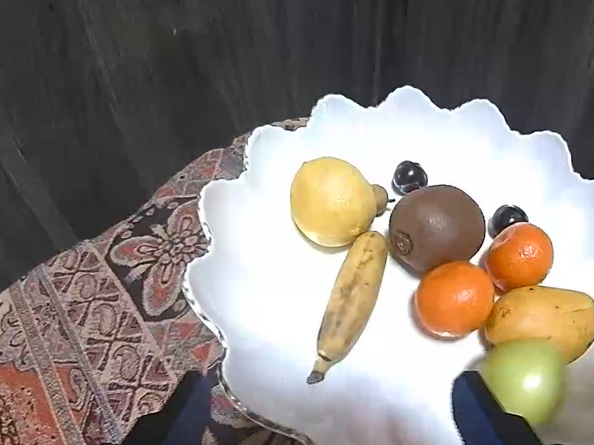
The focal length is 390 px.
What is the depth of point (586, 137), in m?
0.306
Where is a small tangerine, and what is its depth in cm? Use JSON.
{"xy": [519, 255], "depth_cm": 21.8}
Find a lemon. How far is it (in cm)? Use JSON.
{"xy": [332, 201], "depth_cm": 23.9}
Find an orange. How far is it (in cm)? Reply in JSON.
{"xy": [453, 297], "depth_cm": 20.5}
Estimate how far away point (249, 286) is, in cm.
22.2
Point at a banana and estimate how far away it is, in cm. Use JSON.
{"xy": [351, 302], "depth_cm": 21.4}
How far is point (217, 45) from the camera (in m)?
0.314
